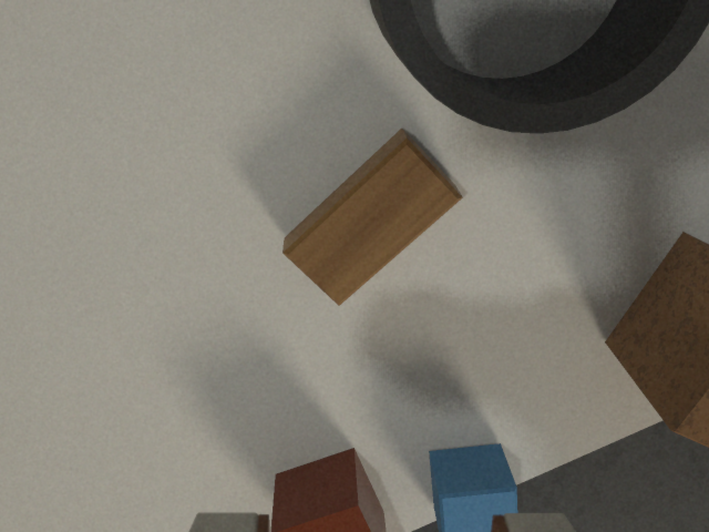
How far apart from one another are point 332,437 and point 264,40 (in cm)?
15.7

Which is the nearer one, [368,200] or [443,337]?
[368,200]

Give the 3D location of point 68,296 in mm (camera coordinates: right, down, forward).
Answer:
(-108, 11, 278)

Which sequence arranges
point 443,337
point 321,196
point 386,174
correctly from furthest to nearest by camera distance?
point 443,337, point 321,196, point 386,174

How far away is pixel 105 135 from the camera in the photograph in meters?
0.26

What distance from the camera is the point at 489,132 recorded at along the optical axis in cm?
26.2

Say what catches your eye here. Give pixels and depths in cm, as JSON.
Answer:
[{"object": "cube", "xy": [327, 498], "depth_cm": 28.6}, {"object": "block", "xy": [370, 217], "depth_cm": 25.2}]

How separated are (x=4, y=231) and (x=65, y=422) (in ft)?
0.27

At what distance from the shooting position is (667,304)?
0.881 feet

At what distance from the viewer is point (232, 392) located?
29.6 centimetres

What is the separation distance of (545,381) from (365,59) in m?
0.14

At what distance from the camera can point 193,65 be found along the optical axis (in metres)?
0.25

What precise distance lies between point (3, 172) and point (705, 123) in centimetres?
24.4

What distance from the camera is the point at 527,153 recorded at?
26.5cm

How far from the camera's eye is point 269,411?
0.30 metres

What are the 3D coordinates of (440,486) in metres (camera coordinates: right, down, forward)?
(0.033, 0.084, 0.289)

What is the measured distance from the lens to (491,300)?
286 millimetres
